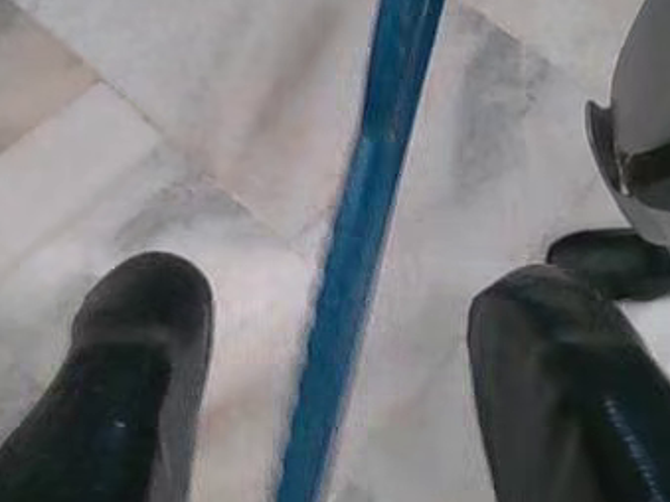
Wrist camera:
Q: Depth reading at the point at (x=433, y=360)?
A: around 745 millimetres
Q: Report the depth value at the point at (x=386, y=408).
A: around 737 millimetres
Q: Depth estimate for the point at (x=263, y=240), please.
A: around 801 millimetres
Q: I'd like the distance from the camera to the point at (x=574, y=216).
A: around 775 millimetres
